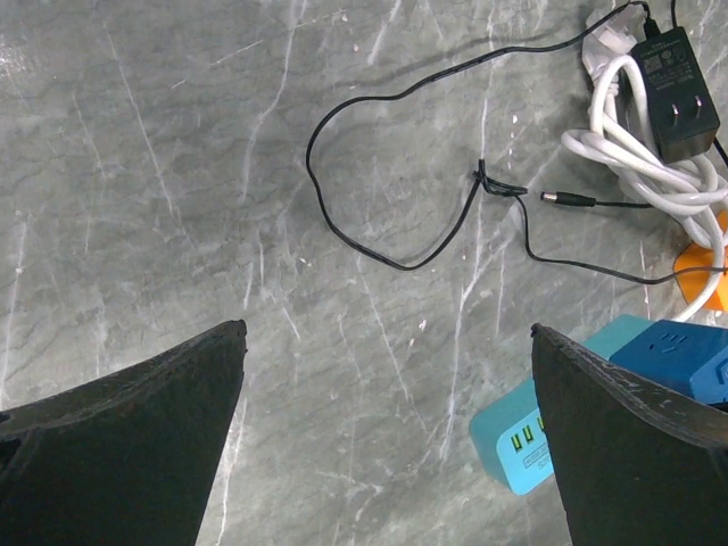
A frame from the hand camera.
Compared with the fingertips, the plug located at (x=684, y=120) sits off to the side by 6.9in to the right.
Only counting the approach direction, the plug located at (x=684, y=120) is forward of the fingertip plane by 7.4in.
